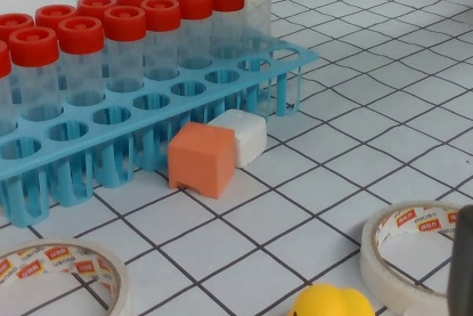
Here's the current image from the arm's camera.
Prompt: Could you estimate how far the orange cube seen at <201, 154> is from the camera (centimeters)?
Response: 46.8 cm

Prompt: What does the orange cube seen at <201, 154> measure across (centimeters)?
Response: 4.8 cm

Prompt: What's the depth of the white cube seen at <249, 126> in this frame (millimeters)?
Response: 511 mm

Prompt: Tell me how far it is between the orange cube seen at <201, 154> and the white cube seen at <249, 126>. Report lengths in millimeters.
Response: 56 mm

